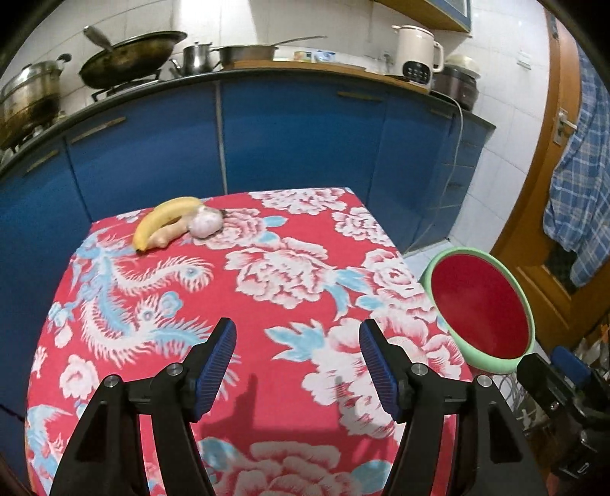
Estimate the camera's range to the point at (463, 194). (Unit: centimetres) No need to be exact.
Looks like 104 cm.
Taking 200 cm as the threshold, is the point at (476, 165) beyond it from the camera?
No
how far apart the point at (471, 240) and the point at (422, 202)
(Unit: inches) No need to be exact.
It's about 21 in.
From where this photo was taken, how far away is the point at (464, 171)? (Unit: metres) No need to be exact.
It's roughly 0.92 m from the lens.
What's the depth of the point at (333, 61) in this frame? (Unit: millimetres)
Roughly 791 mm.
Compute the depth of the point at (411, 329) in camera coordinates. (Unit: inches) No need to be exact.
About 9 in from the camera.
